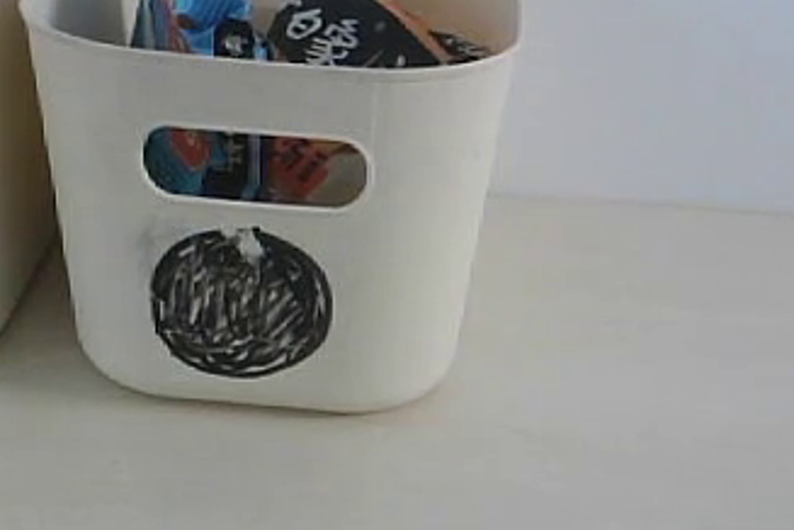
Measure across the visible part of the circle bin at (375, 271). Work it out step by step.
Real span ≈ 15.6 cm
Opposite edges: (54, 162), (491, 162)
Apparent span = 491 − 54 = 437 px
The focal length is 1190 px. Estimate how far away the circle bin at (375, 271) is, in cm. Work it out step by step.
Depth = focal length × real span / apparent span = 1190 × 15.6 / 437 = 42.5 cm
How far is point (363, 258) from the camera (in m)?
0.427
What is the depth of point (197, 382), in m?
0.467
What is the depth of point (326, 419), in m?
0.476
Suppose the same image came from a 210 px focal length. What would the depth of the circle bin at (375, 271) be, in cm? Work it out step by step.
Depth = focal length × real span / apparent span = 210 × 15.6 / 437 = 7.5 cm
